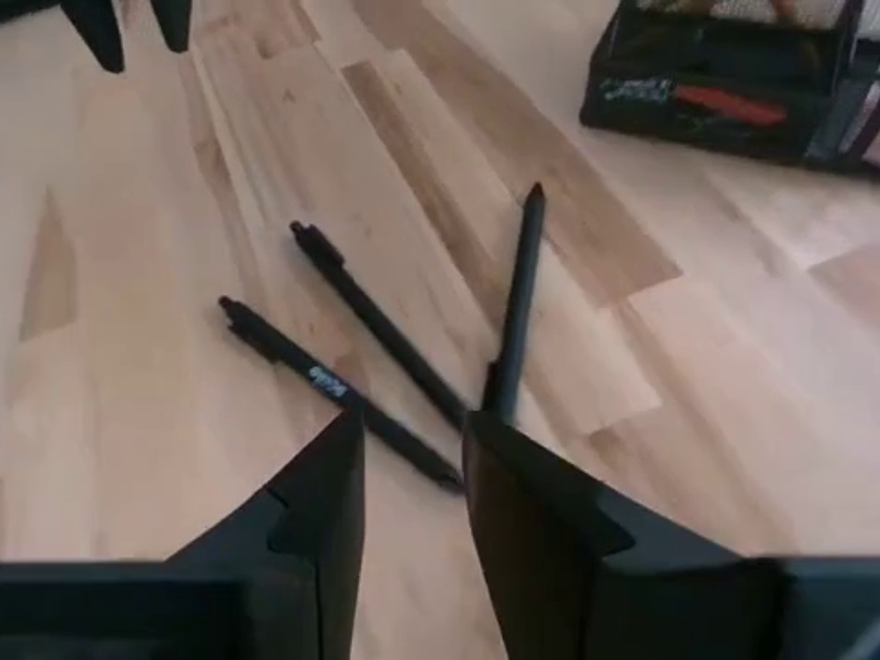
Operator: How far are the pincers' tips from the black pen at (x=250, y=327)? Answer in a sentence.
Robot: From the end effector fingertips to the black pen at (x=250, y=327) it is 0.170 meters.
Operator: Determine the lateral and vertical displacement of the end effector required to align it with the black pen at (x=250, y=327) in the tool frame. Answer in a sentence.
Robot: The in-plane displacement from the gripper axis to the black pen at (x=250, y=327) amounts to 0.062 meters left and 0.037 meters down.
